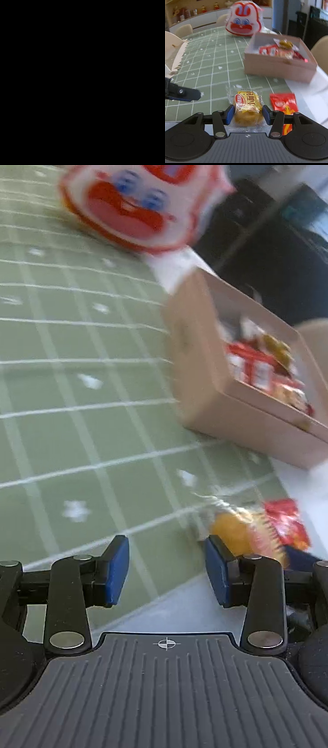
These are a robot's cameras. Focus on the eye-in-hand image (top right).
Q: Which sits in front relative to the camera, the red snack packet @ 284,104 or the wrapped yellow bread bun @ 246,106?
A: the wrapped yellow bread bun
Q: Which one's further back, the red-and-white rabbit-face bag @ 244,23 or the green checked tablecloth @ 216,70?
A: the red-and-white rabbit-face bag
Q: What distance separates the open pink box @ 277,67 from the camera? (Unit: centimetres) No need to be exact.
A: 23 centimetres
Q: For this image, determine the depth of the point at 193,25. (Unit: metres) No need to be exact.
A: 1.06 metres
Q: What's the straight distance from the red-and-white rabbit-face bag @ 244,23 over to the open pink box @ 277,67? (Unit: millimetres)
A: 343 millimetres
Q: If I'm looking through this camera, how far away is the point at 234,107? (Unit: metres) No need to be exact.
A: 0.14 metres
